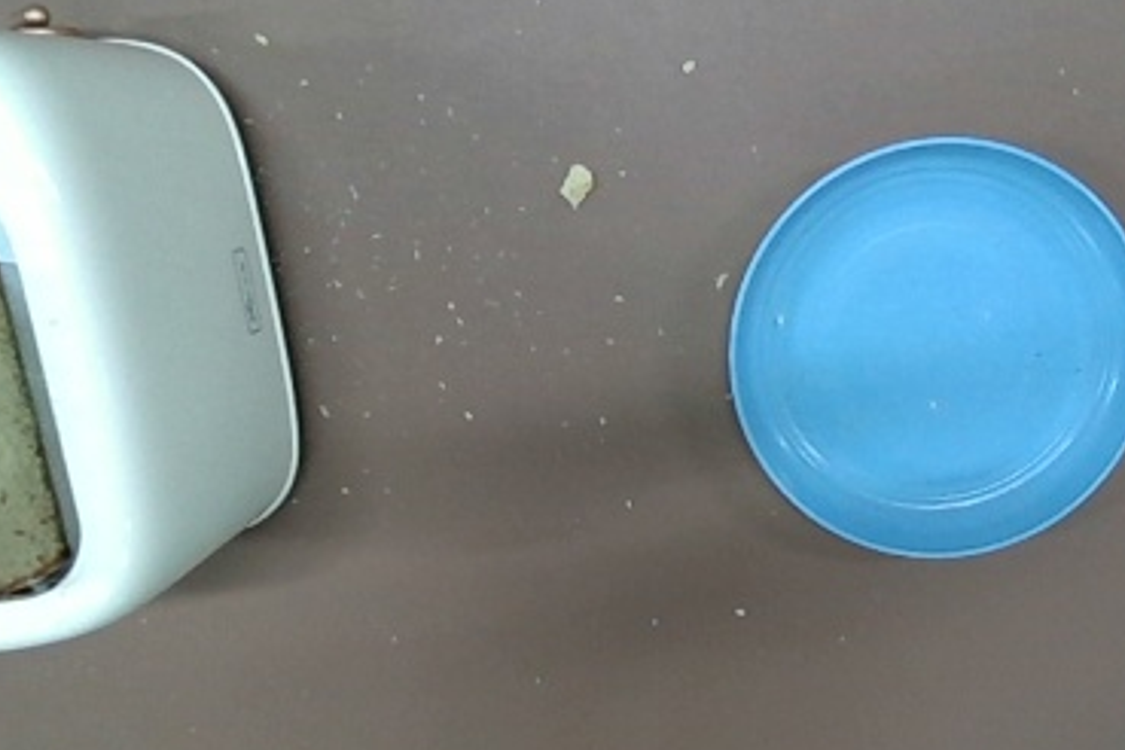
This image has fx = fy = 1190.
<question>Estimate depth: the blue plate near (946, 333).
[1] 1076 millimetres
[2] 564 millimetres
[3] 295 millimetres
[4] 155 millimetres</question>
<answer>2</answer>
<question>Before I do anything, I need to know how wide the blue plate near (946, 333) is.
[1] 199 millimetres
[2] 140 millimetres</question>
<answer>1</answer>
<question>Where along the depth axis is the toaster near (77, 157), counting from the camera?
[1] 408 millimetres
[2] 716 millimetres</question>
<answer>1</answer>
